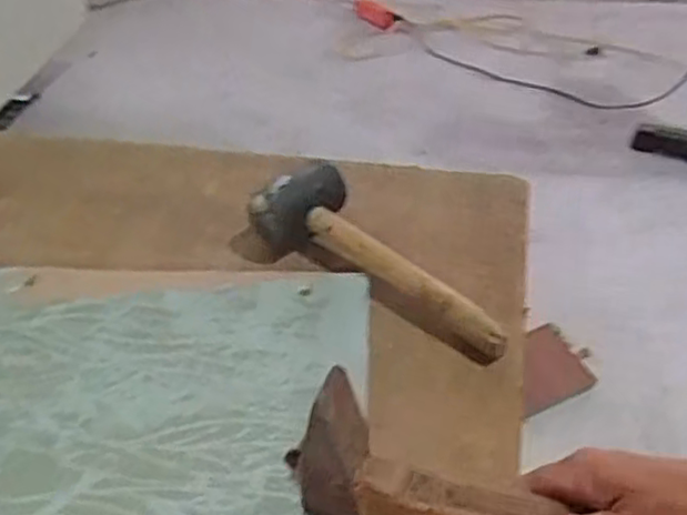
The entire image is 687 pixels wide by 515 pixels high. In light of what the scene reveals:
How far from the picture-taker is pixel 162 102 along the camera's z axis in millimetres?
1846

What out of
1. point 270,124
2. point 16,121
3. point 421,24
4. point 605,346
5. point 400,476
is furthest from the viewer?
point 421,24

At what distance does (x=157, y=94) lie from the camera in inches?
72.73

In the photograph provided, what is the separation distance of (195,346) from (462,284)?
0.748ft

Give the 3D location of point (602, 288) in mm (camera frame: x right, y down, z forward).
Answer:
(474, 56, 1349)

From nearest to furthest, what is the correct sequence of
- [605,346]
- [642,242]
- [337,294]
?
[337,294]
[605,346]
[642,242]

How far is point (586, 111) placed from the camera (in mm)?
1770

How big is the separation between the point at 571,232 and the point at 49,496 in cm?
122.4

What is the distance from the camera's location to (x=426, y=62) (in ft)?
6.331

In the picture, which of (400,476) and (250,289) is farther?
(250,289)

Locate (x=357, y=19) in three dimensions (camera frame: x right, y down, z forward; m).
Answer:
(0.042, -0.685, 2.145)

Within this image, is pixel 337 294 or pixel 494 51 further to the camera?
pixel 494 51

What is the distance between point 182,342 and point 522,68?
5.184 feet

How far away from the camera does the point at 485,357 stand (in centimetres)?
56.4

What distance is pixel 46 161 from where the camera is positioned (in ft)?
2.523

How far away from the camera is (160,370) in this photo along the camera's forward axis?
0.556 m

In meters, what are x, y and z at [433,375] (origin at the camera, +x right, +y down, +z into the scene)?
(0.068, 0.089, 0.559)

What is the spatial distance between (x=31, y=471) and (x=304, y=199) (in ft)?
0.975

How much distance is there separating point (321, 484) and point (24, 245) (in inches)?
16.86

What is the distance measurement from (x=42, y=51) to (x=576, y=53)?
1.346 meters

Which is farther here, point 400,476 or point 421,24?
point 421,24

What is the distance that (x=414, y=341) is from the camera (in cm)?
58.3

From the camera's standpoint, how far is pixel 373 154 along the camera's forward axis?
166.6 cm
